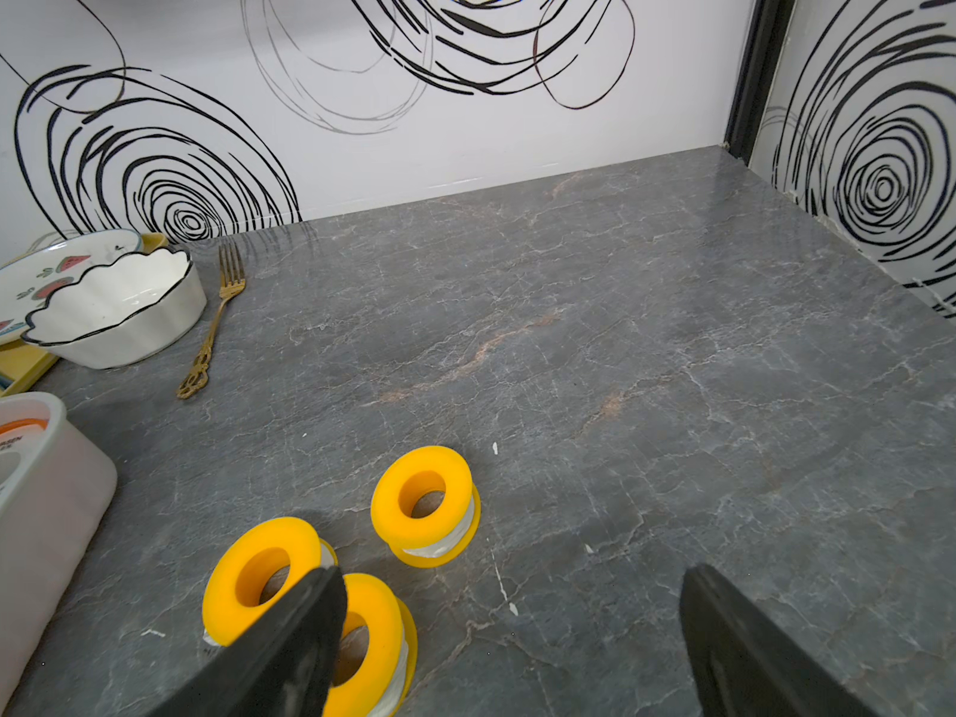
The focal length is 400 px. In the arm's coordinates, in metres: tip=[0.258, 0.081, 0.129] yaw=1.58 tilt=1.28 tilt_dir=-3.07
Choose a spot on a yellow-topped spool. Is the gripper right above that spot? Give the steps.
Yellow-topped spool: pixel (425, 541)
Going straight down, the gripper lands at: (562, 690)
Gap right in the picture ≈ -0.064 m
Gap up in the picture ≈ 0.055 m
Picture right, in the arm's axes = (cos(yaw), sin(yaw)) = (cos(1.58), sin(1.58)) = (-0.009, 1.000)
Picture up, in the arm's axes = (-sin(yaw), cos(yaw)) = (-1.000, -0.009)
Move = gap right × picture right + gap up × picture up = -0.064 × (-0.009, 1.000) + 0.055 × (-1.000, -0.009) = (-0.054, -0.064) m
Target = tip + move = (0.258, 0.081) + (-0.054, -0.064) = (0.204, 0.017) m
Length of the move = √((-0.054)² + (-0.064)²) = 0.084 m
Lined up (within 0.02 m)? 0.084 ≥ 0.02, so no
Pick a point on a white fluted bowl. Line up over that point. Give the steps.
White fluted bowl: pixel (91, 337)
Going straight down, the gripper lands at: (562, 690)
Gap right in the picture ≈ -0.372 m
Gap up in the picture ≈ 0.217 m
Picture right, in the arm's axes = (cos(yaw), sin(yaw)) = (cos(1.58), sin(1.58)) = (-0.009, 1.000)
Picture up, in the arm's axes = (-sin(yaw), cos(yaw)) = (-1.000, -0.009)
Move = gap right × picture right + gap up × picture up = -0.372 × (-0.009, 1.000) + 0.217 × (-1.000, -0.009) = (-0.214, -0.374) m
Target = tip + move = (0.258, 0.081) + (-0.214, -0.374) = (0.044, -0.293) m
Length of the move = √((-0.214)² + (-0.374)²) = 0.431 m
Lined up before the move (within 0.02 m)? 0.431 ≥ 0.02, so no
